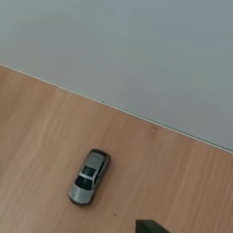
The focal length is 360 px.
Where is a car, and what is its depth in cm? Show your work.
Pixel: (90, 177)
Opposite edges: (76, 204), (101, 150)
Size in the image = sqrt((101 - 76)^2 + (204 - 150)^2) = 60 px
True size ≈ 6.7 cm
Distance from the camera = focal length * true size / size in the image = 360 * 6.7 / 60 = 40.2 cm
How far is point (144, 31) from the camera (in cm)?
29.6
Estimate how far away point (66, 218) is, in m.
0.397
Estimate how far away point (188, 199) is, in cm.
38.7
